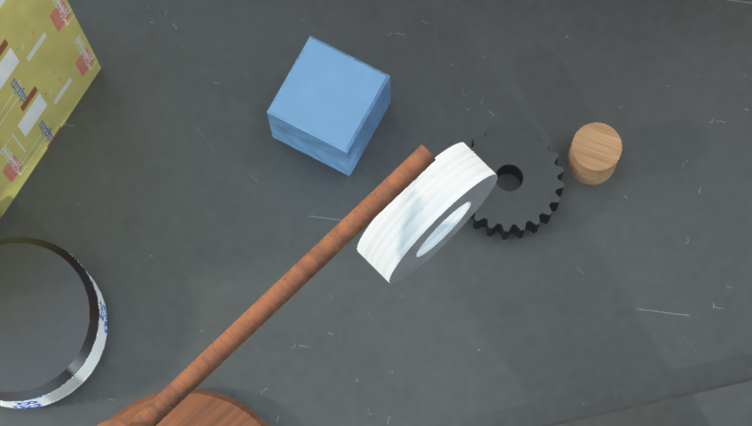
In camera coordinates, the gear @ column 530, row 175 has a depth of 0.919 meters.
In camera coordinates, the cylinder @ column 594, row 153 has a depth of 0.911 meters.
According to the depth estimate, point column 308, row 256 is 0.680 meters from the camera.
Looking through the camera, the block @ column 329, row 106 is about 0.900 meters away.
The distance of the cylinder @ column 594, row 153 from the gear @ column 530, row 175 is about 0.035 meters.
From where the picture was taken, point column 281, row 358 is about 0.915 meters away.
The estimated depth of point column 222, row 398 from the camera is 0.898 meters.
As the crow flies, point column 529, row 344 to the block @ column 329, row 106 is 0.163 meters.
